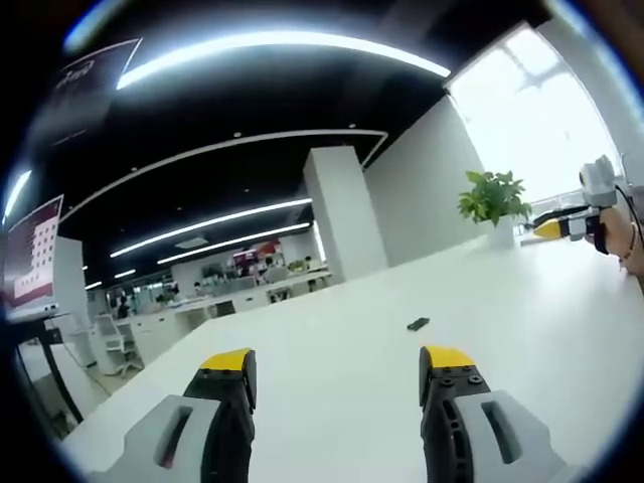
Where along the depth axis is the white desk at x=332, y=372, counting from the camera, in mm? 248 mm
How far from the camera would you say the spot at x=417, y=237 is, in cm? 310.8 cm
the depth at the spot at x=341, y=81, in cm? 171.0 cm
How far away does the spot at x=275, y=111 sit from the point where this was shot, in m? 1.964 m
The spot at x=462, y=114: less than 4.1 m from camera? Yes
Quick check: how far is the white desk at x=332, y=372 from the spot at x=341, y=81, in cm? 245.7 cm
